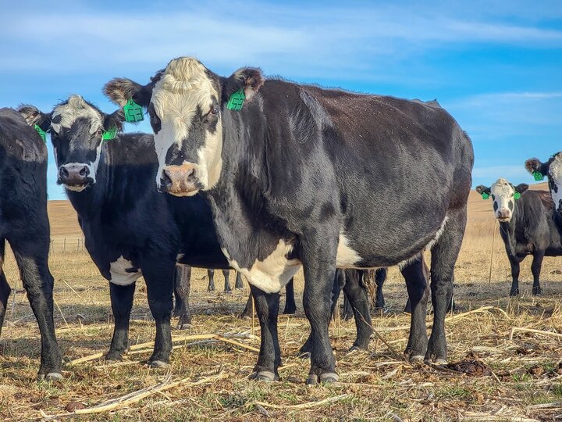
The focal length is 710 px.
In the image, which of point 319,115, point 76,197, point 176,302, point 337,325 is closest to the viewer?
point 319,115

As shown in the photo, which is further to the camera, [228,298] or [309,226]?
[228,298]

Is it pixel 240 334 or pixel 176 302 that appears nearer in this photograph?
pixel 240 334

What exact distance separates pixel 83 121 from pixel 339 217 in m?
3.28

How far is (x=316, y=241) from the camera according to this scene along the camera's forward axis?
5.68m

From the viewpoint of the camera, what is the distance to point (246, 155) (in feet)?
19.2

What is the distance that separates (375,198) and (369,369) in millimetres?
1558

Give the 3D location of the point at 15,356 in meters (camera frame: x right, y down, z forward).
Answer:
(-2.85, 1.56, 7.56)

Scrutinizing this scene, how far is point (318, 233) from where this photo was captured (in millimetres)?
5691

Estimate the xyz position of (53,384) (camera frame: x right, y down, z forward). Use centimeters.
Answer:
(-195, 148, 605)

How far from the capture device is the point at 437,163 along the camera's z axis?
23.6 ft

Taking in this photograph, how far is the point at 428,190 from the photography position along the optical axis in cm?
693

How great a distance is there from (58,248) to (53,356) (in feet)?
125

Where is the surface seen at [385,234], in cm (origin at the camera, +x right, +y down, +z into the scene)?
(95, 21, 645)

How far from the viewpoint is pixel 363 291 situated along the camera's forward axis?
7.97 meters

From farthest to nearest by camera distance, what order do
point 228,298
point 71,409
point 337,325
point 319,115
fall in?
point 228,298
point 337,325
point 319,115
point 71,409

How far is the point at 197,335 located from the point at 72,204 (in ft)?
6.63

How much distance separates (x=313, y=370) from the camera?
5.75 m

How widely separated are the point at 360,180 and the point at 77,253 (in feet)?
105

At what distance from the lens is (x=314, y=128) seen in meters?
6.08

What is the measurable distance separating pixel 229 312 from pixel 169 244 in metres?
4.66

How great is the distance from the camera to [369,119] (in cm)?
677
